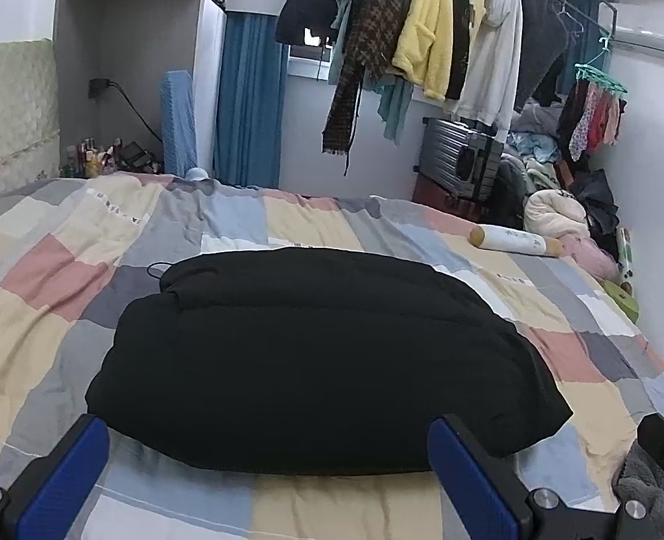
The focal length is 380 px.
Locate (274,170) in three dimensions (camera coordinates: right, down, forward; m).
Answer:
(-0.341, -0.624, 2.268)

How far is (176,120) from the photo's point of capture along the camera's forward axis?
42.94 inches

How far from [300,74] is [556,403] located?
7.041 feet

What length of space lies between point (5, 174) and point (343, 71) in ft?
4.249

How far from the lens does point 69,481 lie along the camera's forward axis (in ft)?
0.209

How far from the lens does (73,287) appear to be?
20.46 inches

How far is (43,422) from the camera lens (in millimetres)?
302

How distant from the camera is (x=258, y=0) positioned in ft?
5.448

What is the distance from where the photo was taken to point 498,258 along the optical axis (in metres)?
0.992

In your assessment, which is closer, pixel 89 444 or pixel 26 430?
pixel 89 444

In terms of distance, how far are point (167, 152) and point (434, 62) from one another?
1.037m

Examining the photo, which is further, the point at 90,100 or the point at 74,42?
the point at 90,100

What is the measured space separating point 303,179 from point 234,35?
1023 millimetres

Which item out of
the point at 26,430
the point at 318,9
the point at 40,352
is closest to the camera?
the point at 26,430

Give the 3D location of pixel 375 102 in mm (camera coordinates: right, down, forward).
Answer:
(304, -1055, 2214)

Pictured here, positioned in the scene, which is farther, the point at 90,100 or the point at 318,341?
the point at 90,100

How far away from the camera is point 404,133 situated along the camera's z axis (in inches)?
92.91

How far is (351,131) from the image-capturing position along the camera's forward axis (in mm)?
1561

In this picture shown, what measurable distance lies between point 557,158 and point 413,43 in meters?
1.268

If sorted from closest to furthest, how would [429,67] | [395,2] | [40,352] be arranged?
[40,352], [395,2], [429,67]

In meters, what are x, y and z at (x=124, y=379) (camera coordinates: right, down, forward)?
(-0.196, 0.103, 0.309)

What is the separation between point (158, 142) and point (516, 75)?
1518mm

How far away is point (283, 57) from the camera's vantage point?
6.250 ft
